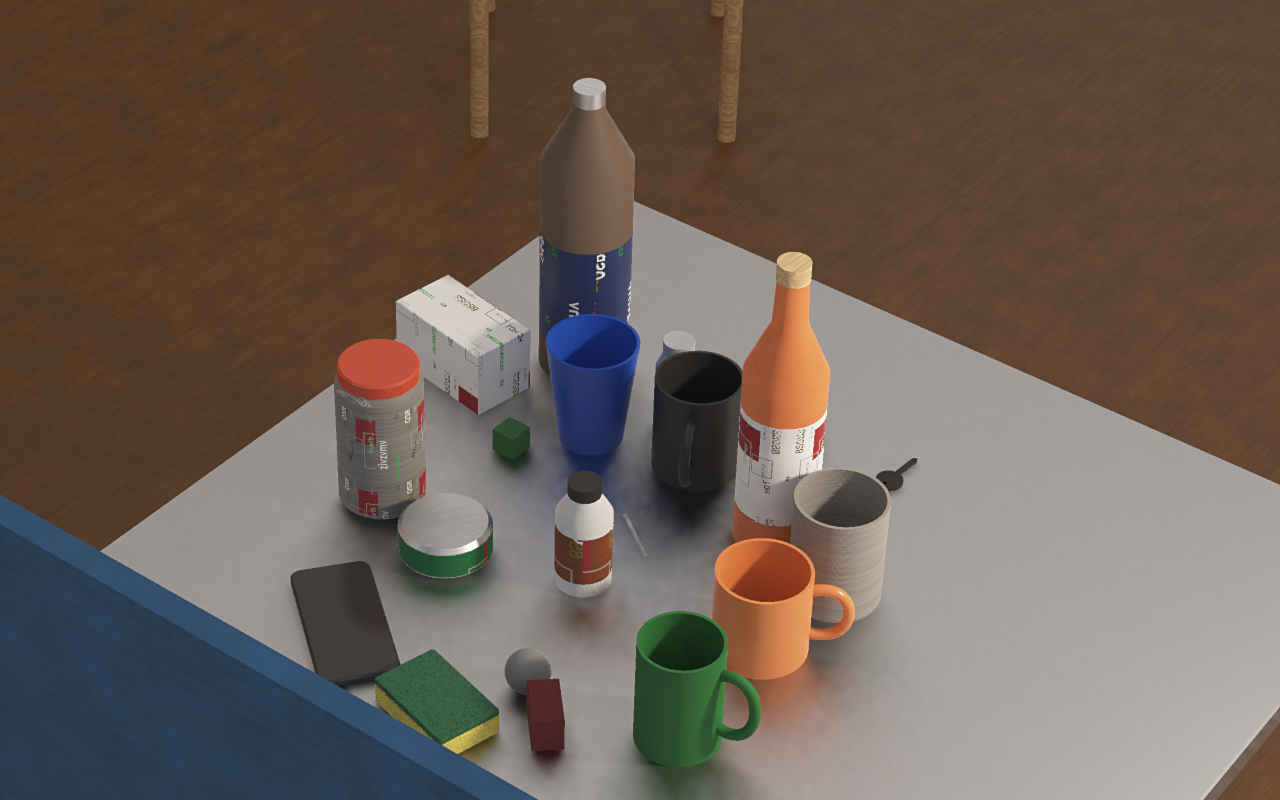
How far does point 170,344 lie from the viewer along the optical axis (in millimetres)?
4023

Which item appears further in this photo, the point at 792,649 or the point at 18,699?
the point at 792,649

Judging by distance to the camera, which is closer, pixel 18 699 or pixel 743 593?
pixel 18 699

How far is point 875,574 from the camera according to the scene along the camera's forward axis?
253.5 cm

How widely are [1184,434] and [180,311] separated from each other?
4.596 feet

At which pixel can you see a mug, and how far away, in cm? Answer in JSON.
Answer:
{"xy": [770, 607], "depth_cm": 244.0}

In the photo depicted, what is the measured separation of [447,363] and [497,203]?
1.573m

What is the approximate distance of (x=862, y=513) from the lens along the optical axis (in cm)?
256.9

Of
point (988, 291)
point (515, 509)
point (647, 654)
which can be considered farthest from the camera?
point (988, 291)

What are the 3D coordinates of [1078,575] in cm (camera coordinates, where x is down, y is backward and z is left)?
(15.8, -261.0, -39.4)

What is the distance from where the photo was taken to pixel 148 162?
438.0cm

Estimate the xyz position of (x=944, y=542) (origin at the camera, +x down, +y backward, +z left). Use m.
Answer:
(0.129, -2.640, -0.277)

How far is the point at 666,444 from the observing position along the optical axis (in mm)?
2668

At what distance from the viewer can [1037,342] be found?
408.6cm

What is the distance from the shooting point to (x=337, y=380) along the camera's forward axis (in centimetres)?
258.0

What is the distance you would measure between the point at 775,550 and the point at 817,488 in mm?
81

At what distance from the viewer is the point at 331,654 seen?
2487mm

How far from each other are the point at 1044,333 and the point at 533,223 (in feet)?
2.518
